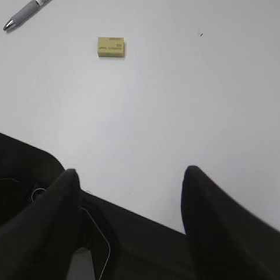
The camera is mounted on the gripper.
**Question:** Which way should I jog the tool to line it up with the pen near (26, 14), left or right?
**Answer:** To reach the pen near (26, 14), the hand has to go left.

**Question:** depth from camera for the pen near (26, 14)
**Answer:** The distance between the camera and the pen near (26, 14) comes out to 36.3 cm.

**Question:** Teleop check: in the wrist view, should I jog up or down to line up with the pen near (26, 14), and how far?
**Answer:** To line the gripper up with the pen near (26, 14) in its own frame, it must move 5.5 cm up.

